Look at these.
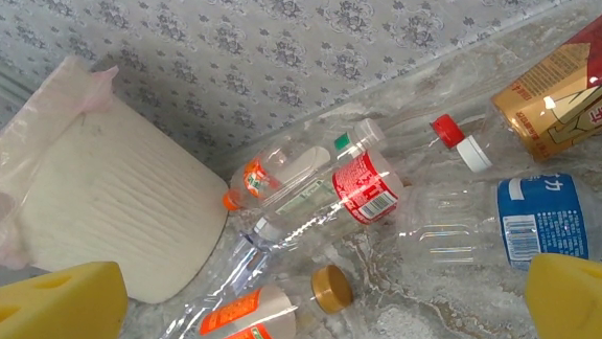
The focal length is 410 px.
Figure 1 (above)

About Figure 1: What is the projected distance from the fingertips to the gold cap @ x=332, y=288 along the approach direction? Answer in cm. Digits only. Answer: 19.2
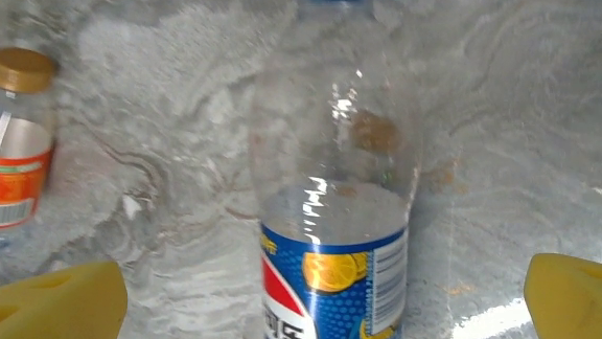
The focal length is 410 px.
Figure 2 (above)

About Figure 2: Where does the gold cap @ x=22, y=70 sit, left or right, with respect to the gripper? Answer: left
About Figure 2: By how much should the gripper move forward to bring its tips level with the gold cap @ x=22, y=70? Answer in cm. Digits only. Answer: 21.1
